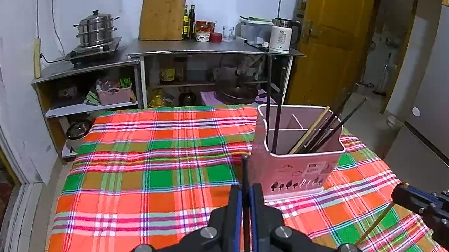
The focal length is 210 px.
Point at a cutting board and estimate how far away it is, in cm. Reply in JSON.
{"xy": [162, 15], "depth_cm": 124.7}
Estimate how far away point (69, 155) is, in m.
1.09
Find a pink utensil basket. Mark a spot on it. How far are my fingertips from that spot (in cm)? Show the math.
Where the fingertips would meet: at (243, 190), depth: about 13.1 cm
Pink utensil basket: at (282, 174), depth: about 33.1 cm
Forward = object depth - fingertip depth = 33.1 - 13.1 = 20.0 cm
Right of the fingertips: about 6.2 cm
Down from the fingertips: about 2.8 cm
Distance = sqrt(forward^2 + right^2 + down^2) = sqrt(20.0^2 + 6.2^2 + 2.8^2) = 21.1 cm
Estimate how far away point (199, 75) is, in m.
1.55
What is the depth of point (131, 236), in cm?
25.6
